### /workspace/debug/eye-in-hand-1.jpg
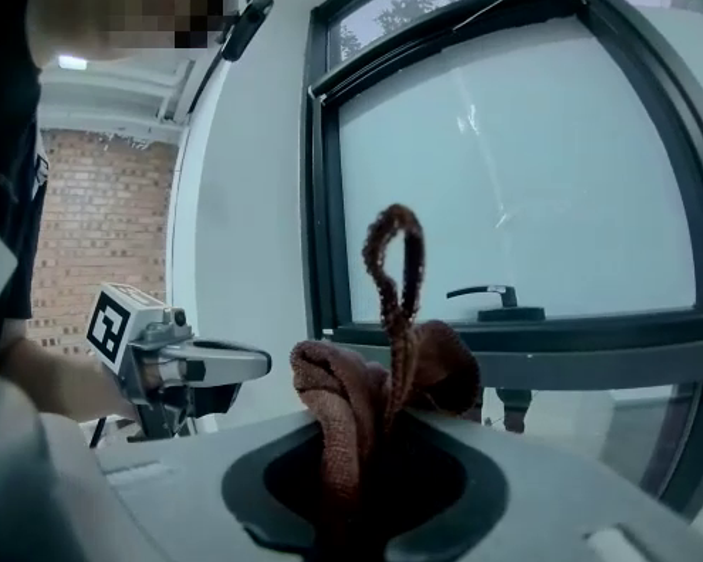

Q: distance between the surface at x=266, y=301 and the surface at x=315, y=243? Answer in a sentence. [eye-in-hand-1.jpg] They're about 20.1 centimeters apart.
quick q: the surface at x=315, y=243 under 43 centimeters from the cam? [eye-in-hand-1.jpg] no
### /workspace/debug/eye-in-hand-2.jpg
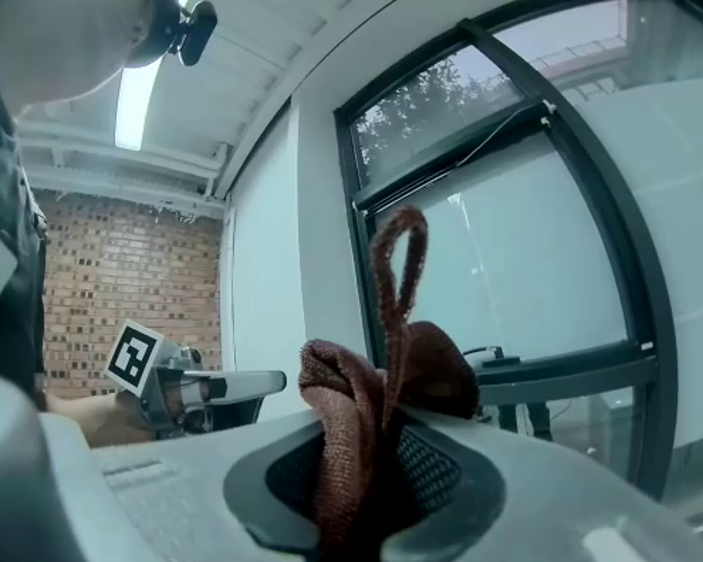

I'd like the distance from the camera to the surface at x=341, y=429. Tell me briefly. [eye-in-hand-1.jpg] Roughly 7.2 centimeters.
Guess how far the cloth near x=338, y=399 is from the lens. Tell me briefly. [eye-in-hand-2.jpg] Around 8.4 centimeters.
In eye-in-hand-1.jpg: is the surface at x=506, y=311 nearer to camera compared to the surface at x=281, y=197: yes
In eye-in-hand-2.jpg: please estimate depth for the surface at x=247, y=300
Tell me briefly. Roughly 110.0 centimeters from the viewpoint.
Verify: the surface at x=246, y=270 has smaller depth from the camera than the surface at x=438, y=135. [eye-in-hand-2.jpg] no
